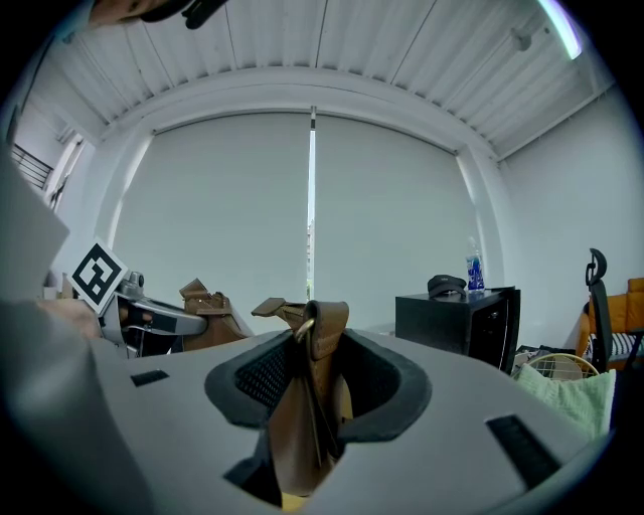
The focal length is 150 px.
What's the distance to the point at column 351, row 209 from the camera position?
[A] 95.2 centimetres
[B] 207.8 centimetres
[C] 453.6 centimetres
A
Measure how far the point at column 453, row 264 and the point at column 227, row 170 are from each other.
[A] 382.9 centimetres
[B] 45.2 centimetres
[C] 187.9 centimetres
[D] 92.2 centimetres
C
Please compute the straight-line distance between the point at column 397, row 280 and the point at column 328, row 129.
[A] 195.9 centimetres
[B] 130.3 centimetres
B
